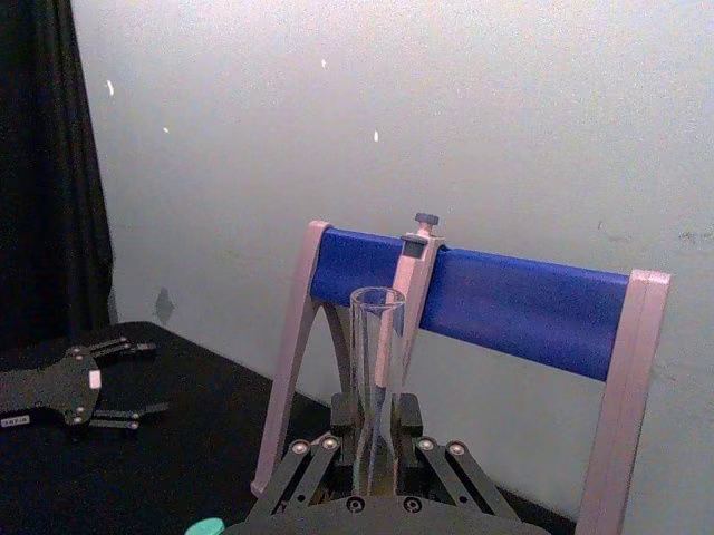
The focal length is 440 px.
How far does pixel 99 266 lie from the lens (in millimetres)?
942

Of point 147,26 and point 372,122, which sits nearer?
point 372,122

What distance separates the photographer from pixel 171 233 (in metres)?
0.791

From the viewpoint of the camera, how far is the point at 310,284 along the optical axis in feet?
1.382

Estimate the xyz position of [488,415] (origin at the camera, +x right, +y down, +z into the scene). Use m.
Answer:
(0.142, 0.157, 0.465)

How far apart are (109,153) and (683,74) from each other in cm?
92.6

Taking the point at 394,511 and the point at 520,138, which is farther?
the point at 520,138

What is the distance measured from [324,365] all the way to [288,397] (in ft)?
0.614

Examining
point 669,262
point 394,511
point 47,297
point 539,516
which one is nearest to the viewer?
point 394,511

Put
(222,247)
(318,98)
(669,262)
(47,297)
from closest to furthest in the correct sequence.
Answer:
(669,262), (318,98), (222,247), (47,297)

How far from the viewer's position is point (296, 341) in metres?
0.420

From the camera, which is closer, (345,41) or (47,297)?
(345,41)

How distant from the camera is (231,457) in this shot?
1.622 feet

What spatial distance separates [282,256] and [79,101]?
60.8 cm

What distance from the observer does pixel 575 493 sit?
423mm

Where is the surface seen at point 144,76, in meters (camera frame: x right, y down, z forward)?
(-0.363, -0.332, 0.754)

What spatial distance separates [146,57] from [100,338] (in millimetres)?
507

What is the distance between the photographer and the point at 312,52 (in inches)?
20.77

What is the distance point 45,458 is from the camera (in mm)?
477

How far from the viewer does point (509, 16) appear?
38.8cm

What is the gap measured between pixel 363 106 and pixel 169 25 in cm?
41.0

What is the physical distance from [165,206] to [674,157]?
0.741 m

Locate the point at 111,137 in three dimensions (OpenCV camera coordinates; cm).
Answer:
(-48.2, -25.8, 86.3)
